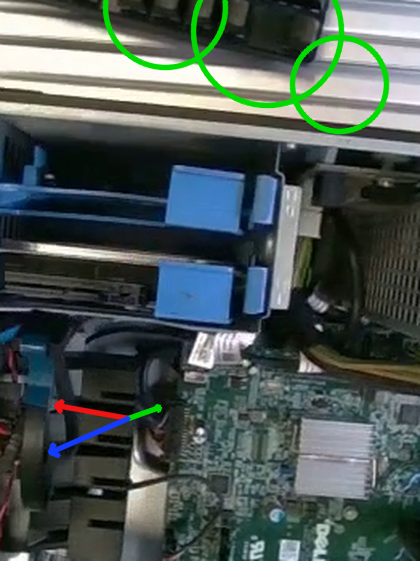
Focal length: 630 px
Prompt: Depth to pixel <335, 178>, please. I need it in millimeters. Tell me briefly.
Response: Approximately 244 mm.

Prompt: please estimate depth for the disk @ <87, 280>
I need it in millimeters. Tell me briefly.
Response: Somewhere near 232 mm.

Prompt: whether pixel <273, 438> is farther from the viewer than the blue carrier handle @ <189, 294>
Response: Yes

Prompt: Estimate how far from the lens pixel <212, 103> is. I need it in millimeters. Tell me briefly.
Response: 382 mm from the camera.

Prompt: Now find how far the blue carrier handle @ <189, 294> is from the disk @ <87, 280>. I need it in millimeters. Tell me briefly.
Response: About 39 mm.

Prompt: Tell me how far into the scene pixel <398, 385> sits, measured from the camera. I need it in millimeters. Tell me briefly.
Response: 294 mm or so.

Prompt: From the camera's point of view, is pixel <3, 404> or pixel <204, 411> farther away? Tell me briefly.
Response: That would be pixel <204, 411>.

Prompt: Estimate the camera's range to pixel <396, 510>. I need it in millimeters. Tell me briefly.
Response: Estimated at 380 mm.

